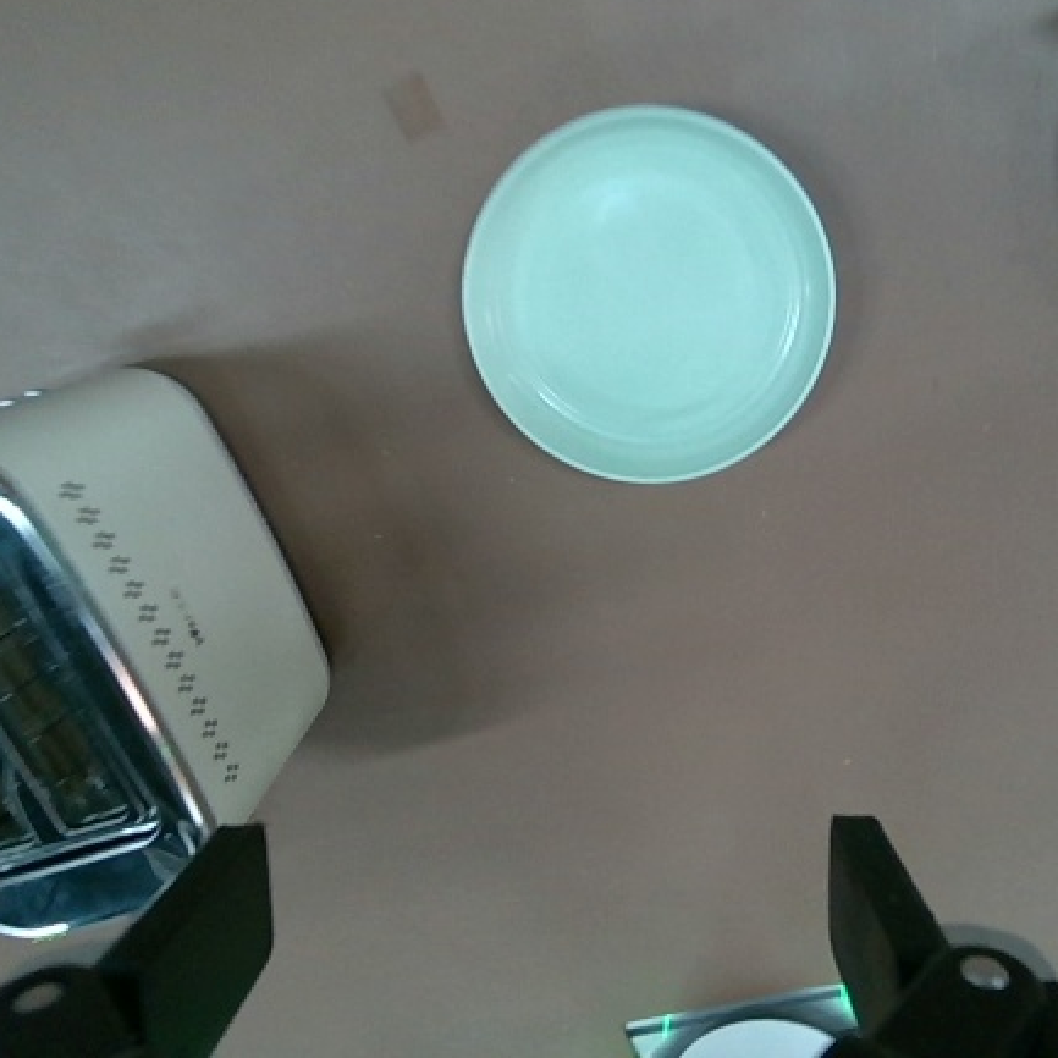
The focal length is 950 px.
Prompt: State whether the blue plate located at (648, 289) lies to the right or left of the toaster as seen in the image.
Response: Right.

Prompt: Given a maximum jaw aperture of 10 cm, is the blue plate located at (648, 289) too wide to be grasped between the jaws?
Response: Yes.

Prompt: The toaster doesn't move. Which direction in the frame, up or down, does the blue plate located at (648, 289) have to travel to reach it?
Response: Down.

